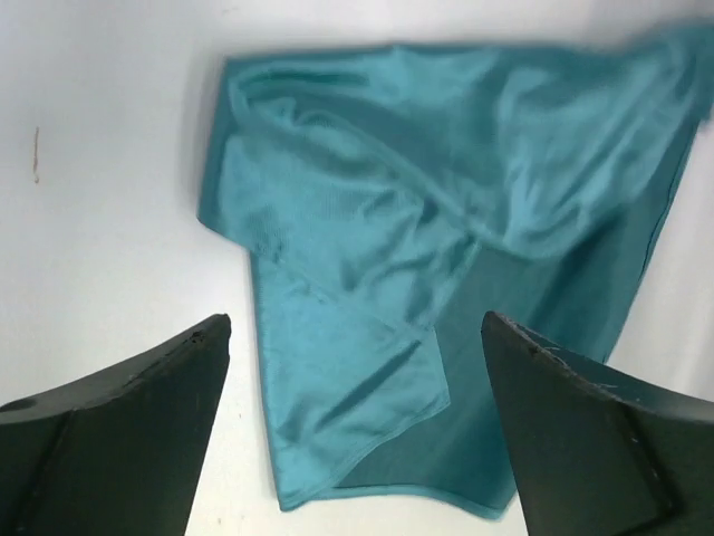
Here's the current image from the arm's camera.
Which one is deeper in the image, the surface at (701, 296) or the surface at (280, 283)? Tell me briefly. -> Farther: the surface at (701, 296)
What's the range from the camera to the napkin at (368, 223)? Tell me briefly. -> Around 27.5 centimeters.
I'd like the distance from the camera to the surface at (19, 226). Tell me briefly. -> Looks like 20.8 centimeters.
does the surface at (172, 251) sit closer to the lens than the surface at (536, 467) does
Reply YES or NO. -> NO
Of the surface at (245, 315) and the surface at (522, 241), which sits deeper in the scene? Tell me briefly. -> The surface at (522, 241) sits farther back.
